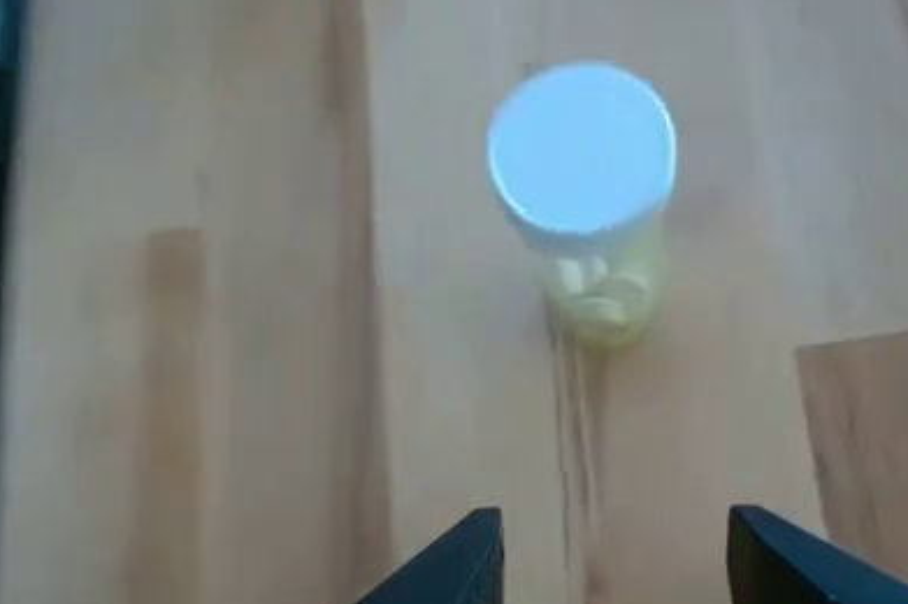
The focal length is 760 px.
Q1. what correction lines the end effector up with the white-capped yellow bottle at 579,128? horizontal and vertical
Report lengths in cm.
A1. Just 0.8 cm left and 5.5 cm up.

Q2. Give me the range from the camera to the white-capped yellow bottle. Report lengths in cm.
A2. 10.3 cm from the camera.

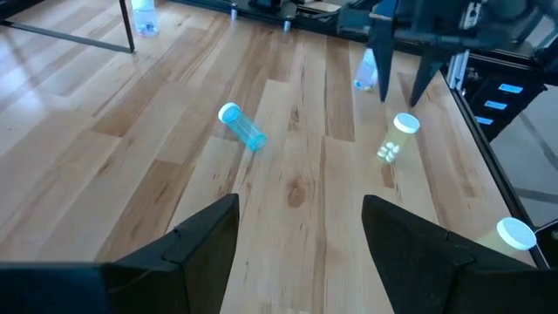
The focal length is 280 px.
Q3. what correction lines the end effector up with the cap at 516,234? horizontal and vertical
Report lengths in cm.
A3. Just 18.2 cm right and 8.0 cm down.

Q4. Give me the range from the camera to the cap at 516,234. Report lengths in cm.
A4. 22.8 cm from the camera.

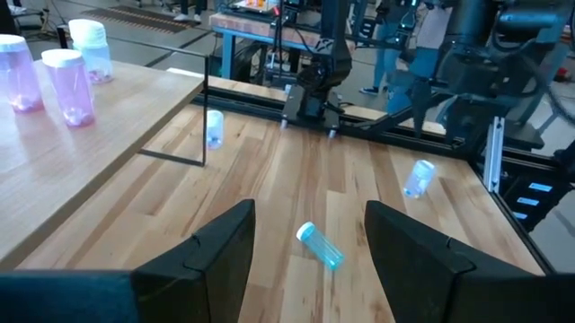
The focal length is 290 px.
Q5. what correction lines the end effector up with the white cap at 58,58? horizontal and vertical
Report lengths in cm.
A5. Just 19.1 cm left and 5.6 cm up.

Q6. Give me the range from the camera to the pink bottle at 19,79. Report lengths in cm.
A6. 24.9 cm from the camera.

